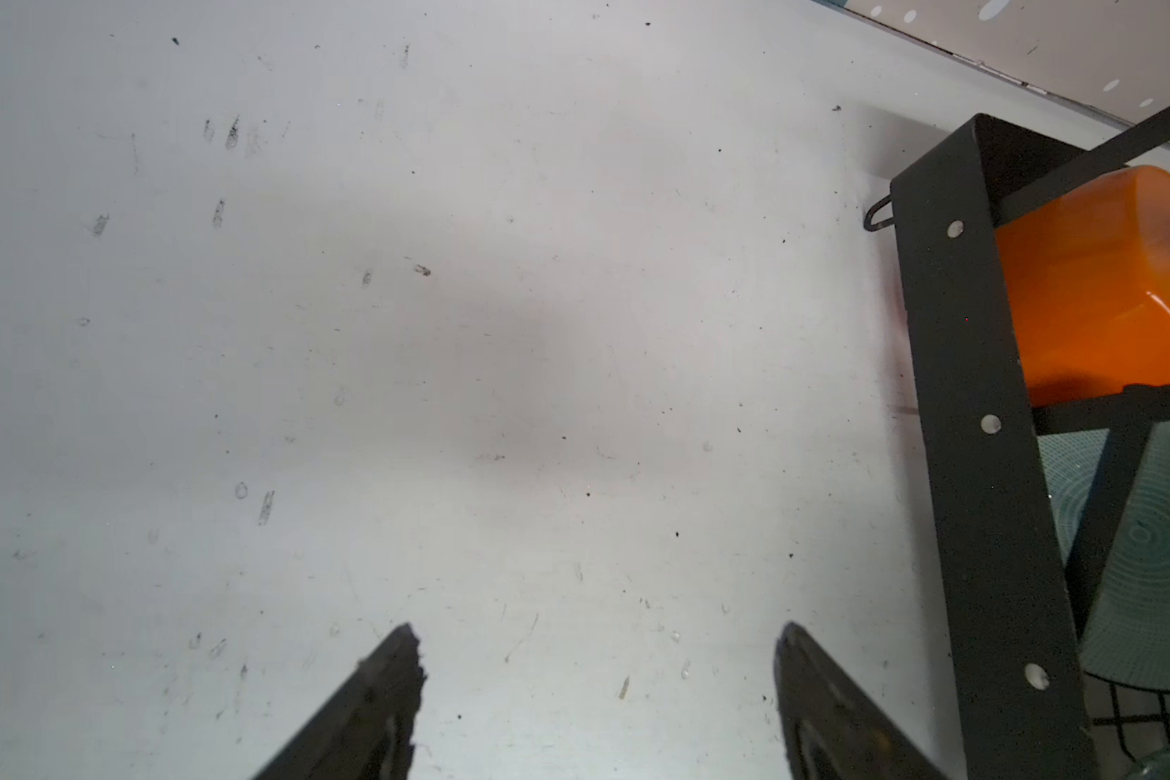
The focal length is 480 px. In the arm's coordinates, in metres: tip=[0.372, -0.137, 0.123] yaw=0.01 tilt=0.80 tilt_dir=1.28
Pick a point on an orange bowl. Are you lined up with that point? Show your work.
Orange bowl: pixel (1119, 285)
Going straight down, the gripper lands at: (513, 586)
Error right in the picture ~ 0.238 m
Error up in the picture ~ 0.112 m
Picture right, in the arm's axes = (cos(yaw), sin(yaw)) = (cos(0.01), sin(0.01)) = (1.000, 0.010)
Picture up, in the arm's axes = (-sin(yaw), cos(yaw)) = (-0.010, 1.000)
Move = error right * picture right + error up * picture up = 0.238 * (1.000, 0.010) + 0.112 * (-0.010, 1.000) = (0.237, 0.114) m
New position = tip + move = (0.372, -0.137) + (0.237, 0.114) = (0.609, -0.023) m
Distance to move = sqrt(0.237**2 + 0.114**2) = 0.263 m
Lined up (within 0.02 m)? 0.263 >= 0.02, so no
